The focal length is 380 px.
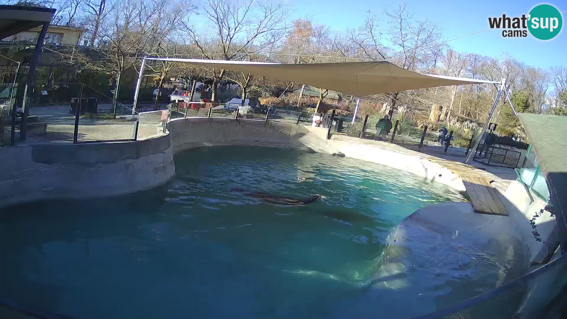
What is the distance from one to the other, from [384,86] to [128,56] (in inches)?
453

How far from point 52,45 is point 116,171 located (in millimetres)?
11789

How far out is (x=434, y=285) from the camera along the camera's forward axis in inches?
203

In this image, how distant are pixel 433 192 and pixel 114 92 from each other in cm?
1273

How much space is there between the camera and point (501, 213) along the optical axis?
7.82 metres

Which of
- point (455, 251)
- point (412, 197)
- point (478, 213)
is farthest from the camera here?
point (412, 197)

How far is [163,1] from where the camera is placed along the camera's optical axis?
2058 centimetres

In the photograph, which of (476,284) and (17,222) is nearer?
(476,284)

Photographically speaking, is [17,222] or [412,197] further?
[412,197]

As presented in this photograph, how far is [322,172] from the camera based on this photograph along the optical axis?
1293cm

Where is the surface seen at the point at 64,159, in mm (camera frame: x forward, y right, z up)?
(7434, -4274, 9)

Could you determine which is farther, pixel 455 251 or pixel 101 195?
pixel 101 195

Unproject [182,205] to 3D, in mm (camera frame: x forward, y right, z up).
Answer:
(8328, -2218, -998)

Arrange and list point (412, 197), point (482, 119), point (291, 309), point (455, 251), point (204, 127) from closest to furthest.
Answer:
point (291, 309)
point (455, 251)
point (412, 197)
point (204, 127)
point (482, 119)

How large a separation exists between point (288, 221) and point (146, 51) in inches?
605

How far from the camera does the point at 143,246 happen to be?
6.28 metres

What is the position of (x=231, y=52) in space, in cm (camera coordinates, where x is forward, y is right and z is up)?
(2267, -312, 639)

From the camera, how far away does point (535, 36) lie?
1402 centimetres

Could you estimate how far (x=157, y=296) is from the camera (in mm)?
4977

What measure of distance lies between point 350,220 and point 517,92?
16.9m

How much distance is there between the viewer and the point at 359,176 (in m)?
12.9

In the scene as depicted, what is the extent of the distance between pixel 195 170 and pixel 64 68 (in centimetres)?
919

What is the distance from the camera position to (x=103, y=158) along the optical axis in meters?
7.96
